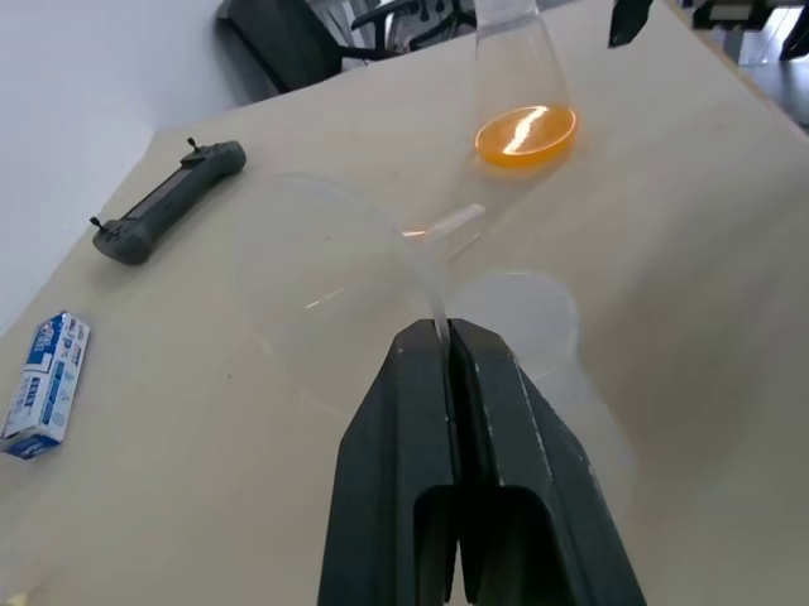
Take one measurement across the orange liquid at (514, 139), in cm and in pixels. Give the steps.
True size ≈ 9.2 cm
Opposite edges: (477, 149), (576, 124)
Size in pixels = √((576 − 477)² + (149 − 124)²) = 102 px
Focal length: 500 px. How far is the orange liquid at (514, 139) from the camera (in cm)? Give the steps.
Depth = focal length × true size ÷ size in pixels = 500 × 9.2 ÷ 102 = 45.1 cm
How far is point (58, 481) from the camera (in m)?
0.38
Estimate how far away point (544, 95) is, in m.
0.50
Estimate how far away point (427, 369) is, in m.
0.07
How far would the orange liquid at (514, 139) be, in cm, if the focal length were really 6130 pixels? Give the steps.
Depth = focal length × true size ÷ size in pixels = 6130 × 9.2 ÷ 102 = 552.9 cm
